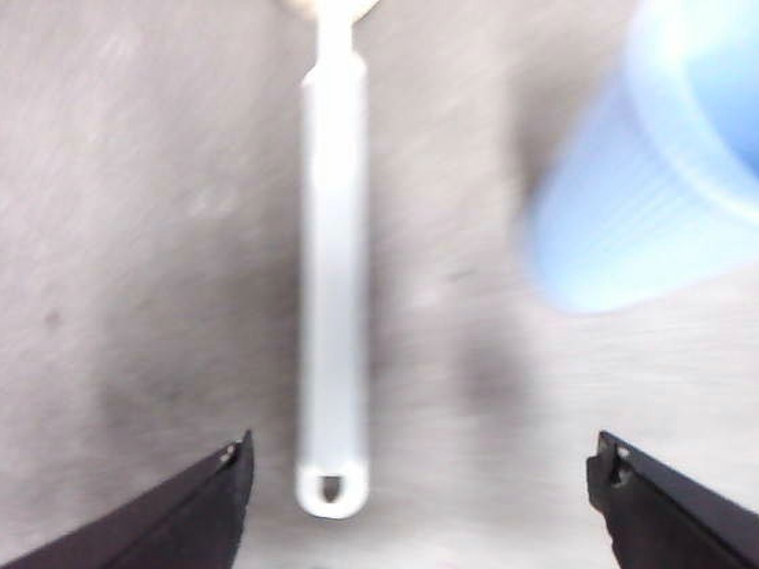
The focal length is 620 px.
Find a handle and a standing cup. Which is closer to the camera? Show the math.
Handle: pixel (332, 274), depth ≈ 22.9 cm
Standing cup: pixel (689, 165), depth ≈ 15.4 cm
Comparison: 15.4 < 22.9
Closer to the camera: standing cup
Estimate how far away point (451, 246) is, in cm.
24.9
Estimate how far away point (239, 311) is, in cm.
22.1
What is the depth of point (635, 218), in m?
0.183
